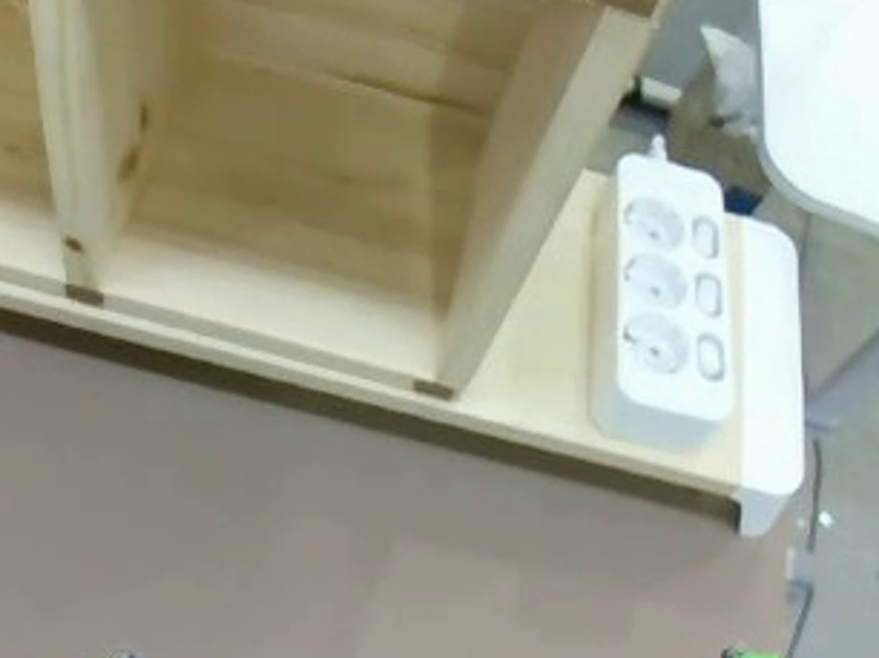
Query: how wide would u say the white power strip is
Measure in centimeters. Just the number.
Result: 7.6
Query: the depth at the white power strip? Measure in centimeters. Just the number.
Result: 57.9
